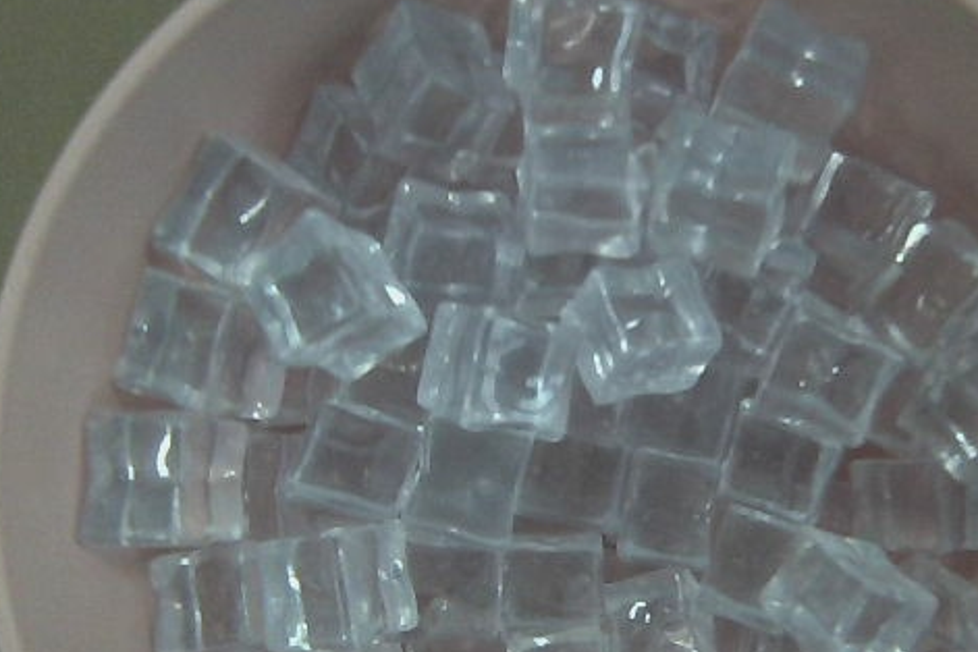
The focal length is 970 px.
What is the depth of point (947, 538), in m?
0.199
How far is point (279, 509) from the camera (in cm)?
18.6
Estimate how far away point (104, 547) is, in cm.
16.9
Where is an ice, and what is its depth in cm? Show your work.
Position in the image: (644, 324)
Endpoints: (578, 352), (706, 303)
Apparent size = √((706 − 578)² + (352 − 303)²) = 137 px
Physical size ≈ 2.7 cm
Distance = focal length × physical size ÷ apparent size = 970 × 2.7 ÷ 137 = 19.1 cm
